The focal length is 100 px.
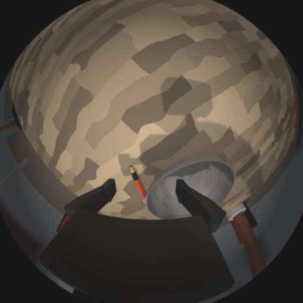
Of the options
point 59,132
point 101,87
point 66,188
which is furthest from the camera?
point 66,188

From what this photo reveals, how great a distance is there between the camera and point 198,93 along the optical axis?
4.17 inches

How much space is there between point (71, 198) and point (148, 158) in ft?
8.065

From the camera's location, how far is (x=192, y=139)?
135 millimetres

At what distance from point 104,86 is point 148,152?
4.34 inches

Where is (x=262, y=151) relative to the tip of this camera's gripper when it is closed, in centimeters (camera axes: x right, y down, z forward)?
(28.1, -4.6, 1.3)

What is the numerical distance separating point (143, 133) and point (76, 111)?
0.361 feet

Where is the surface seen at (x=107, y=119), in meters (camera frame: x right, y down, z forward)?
(-0.058, -0.043, 0.123)

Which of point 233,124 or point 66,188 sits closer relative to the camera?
point 233,124

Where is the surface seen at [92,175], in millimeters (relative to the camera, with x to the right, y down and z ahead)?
(-112, 46, 168)

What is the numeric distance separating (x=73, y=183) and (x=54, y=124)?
143mm

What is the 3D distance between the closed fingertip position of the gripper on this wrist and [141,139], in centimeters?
6.4

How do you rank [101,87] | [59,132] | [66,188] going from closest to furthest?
[101,87]
[59,132]
[66,188]

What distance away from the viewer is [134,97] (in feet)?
0.363

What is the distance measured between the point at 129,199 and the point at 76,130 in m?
0.169

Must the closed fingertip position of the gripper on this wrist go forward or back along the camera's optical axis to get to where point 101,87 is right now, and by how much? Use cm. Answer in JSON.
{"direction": "back", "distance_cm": 2.6}

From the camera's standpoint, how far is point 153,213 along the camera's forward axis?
0.477 ft

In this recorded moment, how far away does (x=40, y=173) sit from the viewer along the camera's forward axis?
1.306 meters

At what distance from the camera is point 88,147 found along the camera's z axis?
14.1 cm

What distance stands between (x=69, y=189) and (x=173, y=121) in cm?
29.1

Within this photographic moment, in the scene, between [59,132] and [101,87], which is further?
[59,132]

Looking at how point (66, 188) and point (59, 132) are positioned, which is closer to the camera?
point (59, 132)

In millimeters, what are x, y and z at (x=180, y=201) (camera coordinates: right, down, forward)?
(33, 57, 103)

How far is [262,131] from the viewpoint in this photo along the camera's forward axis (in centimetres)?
12.0

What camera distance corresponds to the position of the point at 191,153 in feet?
0.475

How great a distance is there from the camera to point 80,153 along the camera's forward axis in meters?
0.147

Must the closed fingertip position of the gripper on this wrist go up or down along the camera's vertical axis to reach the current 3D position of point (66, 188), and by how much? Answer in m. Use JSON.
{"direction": "down", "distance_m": 0.662}
